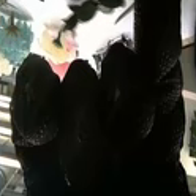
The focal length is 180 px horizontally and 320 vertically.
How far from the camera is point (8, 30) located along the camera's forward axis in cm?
21.4

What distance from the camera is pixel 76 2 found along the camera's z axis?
14.9 centimetres

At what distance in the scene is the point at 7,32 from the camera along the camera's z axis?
213mm

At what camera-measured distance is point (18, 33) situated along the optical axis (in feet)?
0.711

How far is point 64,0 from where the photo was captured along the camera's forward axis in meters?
0.153
